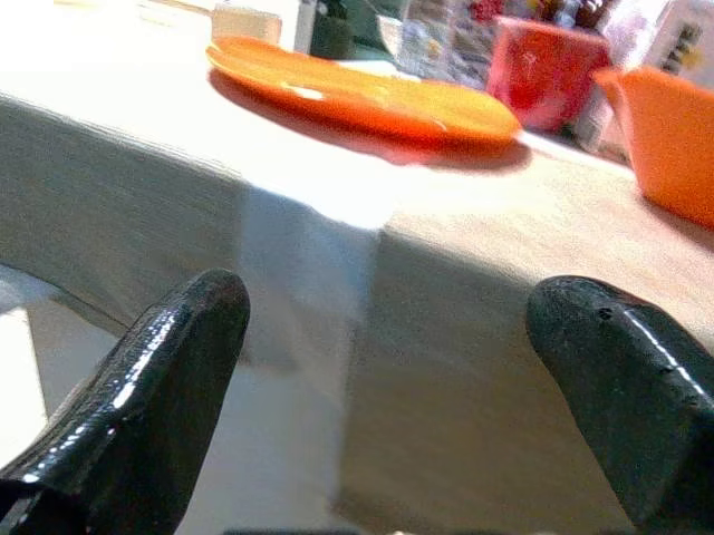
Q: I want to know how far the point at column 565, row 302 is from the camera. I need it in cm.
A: 9.0 cm.
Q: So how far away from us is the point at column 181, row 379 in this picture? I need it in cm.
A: 6.6 cm.
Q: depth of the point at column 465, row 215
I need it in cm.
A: 14.4 cm.
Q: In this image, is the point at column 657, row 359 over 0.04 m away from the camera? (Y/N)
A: Y.
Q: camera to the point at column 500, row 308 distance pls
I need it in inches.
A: 4.4 in.
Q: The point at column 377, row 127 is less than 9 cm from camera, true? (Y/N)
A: N.
